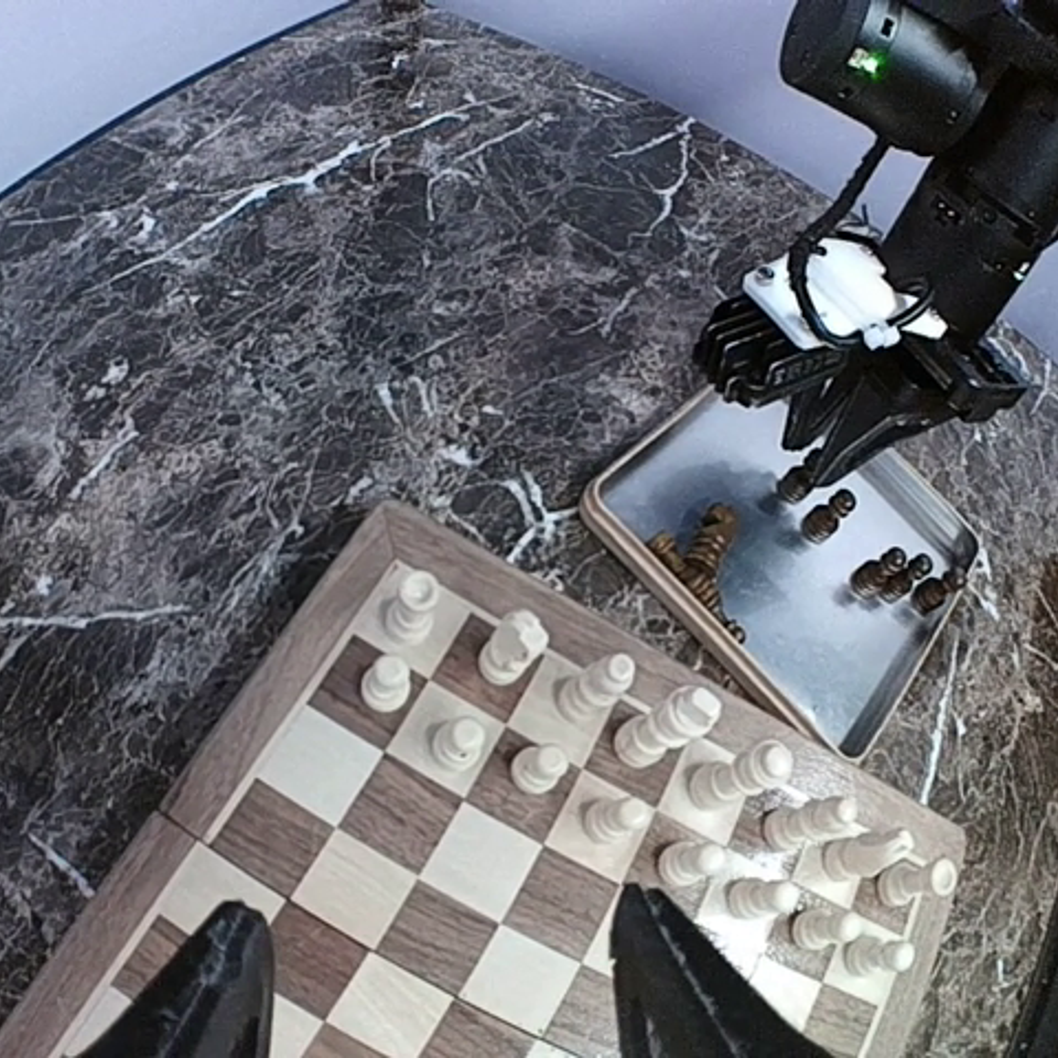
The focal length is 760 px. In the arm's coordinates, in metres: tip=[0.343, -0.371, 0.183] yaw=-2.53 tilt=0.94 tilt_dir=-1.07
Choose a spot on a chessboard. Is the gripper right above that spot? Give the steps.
Chessboard: at (437, 902)
Going straight down, the gripper lands at: (379, 926)
Error right in the image ≈ 0.019 m
Error up in the image ≈ 0.008 m
Image right, in the arm's axes = (cos(yaw), sin(yaw)) = (cos(-2.53), sin(-2.53)) = (-0.819, -0.574)
Image up, in the arm's axes = (-sin(yaw), cos(yaw)) = (0.574, -0.819)
Move = error right * image right + error up * image up = 0.019 * (-0.819, -0.574) + 0.008 * (0.574, -0.819) = (-0.011, -0.017) m
New position = tip + move = (0.343, -0.371) + (-0.011, -0.017) = (0.332, -0.388) m
Distance to move = sqrt((-0.011)^2 + (-0.017)^2) = 0.02025 m
Lined up (within 0.02 m)? 0.02025 >= 0.02, so no
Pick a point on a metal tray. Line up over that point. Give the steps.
Metal tray: at (829, 660)
Going straight down, the gripper lands at: (379, 926)
Error right in the image ≈ 0.200 m
Error up in the image ≈ 0.098 m
Image right, in the arm's axes = (cos(yaw), sin(yaw)) = (cos(-2.53), sin(-2.53)) = (-0.819, -0.574)
Image up, in the arm's axes = (-sin(yaw), cos(yaw)) = (0.574, -0.819)
Move = error right * image right + error up * image up = 0.200 * (-0.819, -0.574) + 0.098 * (0.574, -0.819) = (-0.108, -0.195) m
New position = tip + move = (0.343, -0.371) + (-0.108, -0.195) = (0.235, -0.566) m
Distance to move = sqrt((-0.108)^2 + (-0.195)^2) = 0.223 m
Lined up before the move (within 0.02 m)? 0.223 >= 0.02, so no
